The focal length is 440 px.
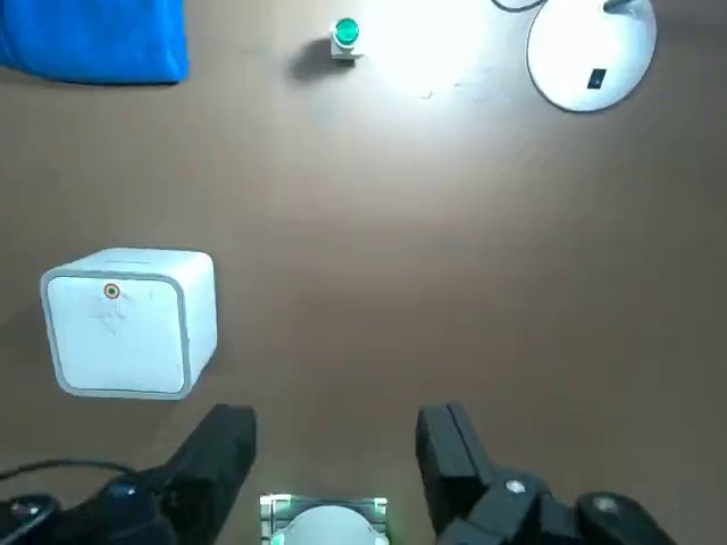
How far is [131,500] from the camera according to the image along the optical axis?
8.7 cm

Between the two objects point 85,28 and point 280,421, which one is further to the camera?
point 280,421

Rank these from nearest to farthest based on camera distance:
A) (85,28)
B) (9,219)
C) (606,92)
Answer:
(85,28), (606,92), (9,219)

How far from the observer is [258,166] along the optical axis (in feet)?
1.73

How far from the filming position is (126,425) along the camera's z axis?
63.6cm

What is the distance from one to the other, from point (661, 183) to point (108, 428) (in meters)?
0.82

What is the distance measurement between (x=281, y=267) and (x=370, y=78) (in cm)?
25.2

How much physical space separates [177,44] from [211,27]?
1.67 inches

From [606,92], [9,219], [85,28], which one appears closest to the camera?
[85,28]

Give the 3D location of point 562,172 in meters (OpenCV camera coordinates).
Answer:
(0.239, -0.129, 0.534)

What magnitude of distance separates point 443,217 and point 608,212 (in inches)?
8.21

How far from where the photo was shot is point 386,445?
2.140 ft

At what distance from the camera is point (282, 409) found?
631 mm

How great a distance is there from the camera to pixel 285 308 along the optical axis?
1.913 ft

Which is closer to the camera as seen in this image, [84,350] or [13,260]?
[84,350]

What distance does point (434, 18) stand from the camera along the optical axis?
1.580 feet

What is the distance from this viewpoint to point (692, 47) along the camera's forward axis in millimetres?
495

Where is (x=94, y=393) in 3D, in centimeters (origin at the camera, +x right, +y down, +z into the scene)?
(-30.5, 13.0, 48.8)

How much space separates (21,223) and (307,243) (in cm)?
35.7

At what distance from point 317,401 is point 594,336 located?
397 millimetres

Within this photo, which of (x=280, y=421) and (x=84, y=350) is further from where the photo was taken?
(x=280, y=421)

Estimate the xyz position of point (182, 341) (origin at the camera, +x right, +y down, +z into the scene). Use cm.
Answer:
(-20.0, 6.9, 47.4)

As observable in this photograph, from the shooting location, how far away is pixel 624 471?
0.67 meters
